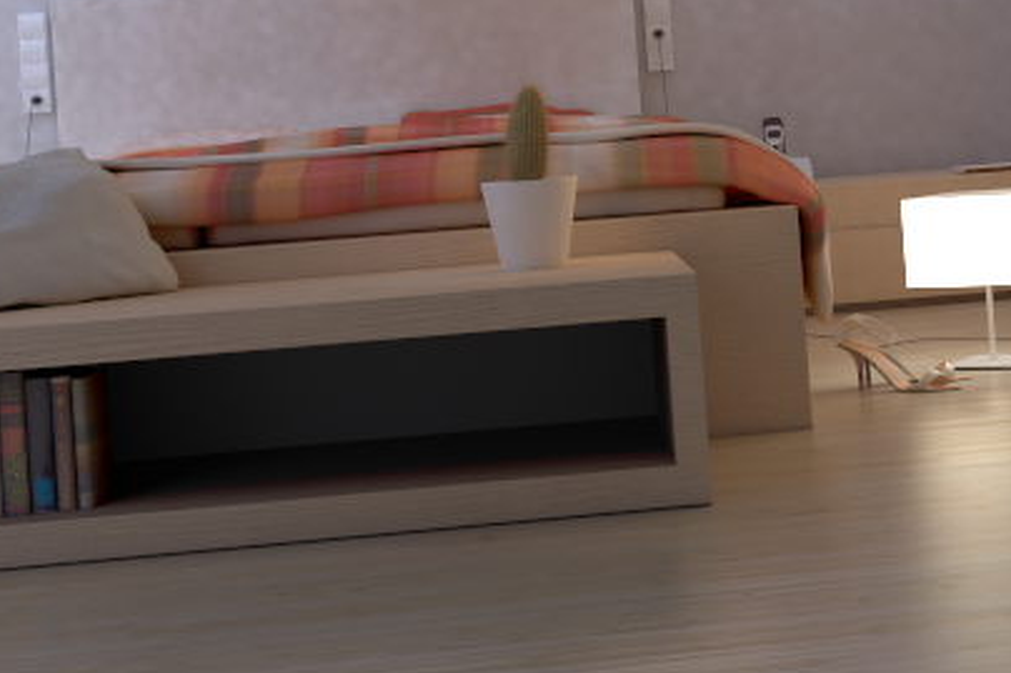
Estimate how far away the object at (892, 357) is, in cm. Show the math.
Edges: (839, 318), (943, 389)
True size ≈ 22.7 cm
Size in the image = sqrt((943 - 839)^2 + (389 - 318)^2) = 126 px
Focal length ≈ 2220 px
Distance from the camera = focal length * true size / size in the image = 2220 * 22.7 / 126 = 400.0 cm
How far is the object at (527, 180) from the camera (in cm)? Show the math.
Edges: (520, 89), (564, 266)
True size ≈ 27.3 cm
Size in the image = sqrt((564 - 520)^2 + (266 - 89)^2) = 182 px
Distance from the camera = focal length * true size / size in the image = 2220 * 27.3 / 182 = 333.0 cm
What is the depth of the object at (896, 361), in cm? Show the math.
Edges: (839, 319), (948, 387)
True size ≈ 23.8 cm
Size in the image = sqrt((948 - 839)^2 + (387 - 319)^2) = 128 px
Distance from the camera = focal length * true size / size in the image = 2220 * 23.8 / 128 = 412.8 cm
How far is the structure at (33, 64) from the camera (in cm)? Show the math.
Edges: (31, 11), (39, 114)
True size ≈ 29.9 cm
Size in the image = sqrt((39 - 31)^2 + (114 - 11)^2) = 103 px
Distance from the camera = focal length * true size / size in the image = 2220 * 29.9 / 103 = 644.4 cm
